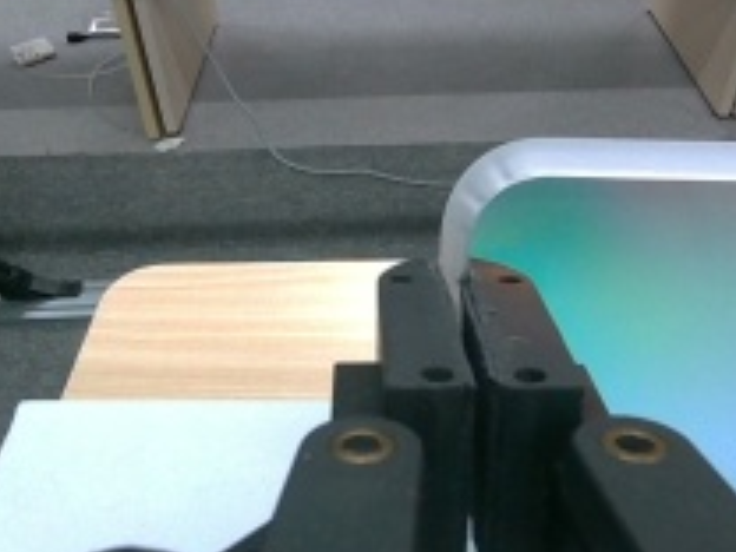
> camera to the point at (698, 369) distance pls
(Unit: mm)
roughly 151 millimetres
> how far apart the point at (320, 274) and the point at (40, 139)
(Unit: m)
roughly 1.452 metres
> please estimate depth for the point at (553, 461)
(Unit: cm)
roughly 7.8 centimetres
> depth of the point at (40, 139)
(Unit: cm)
roughly 161.4 centimetres
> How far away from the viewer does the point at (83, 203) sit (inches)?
roughly 57.1 inches
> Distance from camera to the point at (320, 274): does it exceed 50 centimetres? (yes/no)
no
